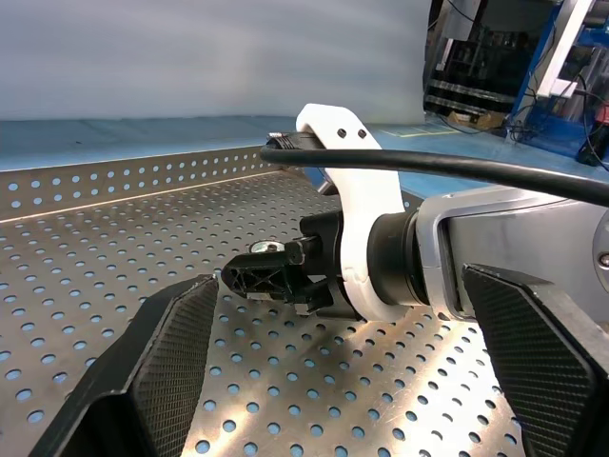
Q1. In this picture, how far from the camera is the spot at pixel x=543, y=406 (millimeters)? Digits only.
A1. 71

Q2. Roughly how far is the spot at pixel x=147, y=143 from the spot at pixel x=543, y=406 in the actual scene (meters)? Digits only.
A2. 0.514

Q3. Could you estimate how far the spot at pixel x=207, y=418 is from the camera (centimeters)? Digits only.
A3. 17.9

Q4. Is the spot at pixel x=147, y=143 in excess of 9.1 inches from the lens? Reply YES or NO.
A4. YES

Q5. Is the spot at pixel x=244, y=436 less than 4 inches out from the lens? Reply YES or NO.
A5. NO

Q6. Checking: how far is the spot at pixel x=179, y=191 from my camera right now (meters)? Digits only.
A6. 0.395

